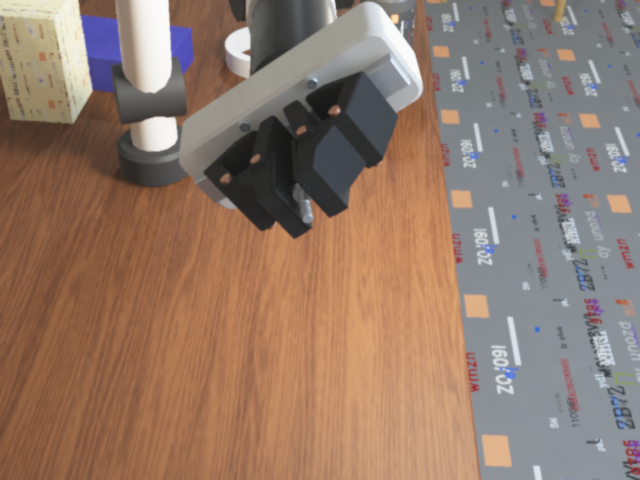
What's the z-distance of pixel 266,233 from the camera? The depth is 34.8 in.
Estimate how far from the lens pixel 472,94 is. The depth is 103.8 in.
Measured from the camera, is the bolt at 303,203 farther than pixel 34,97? No
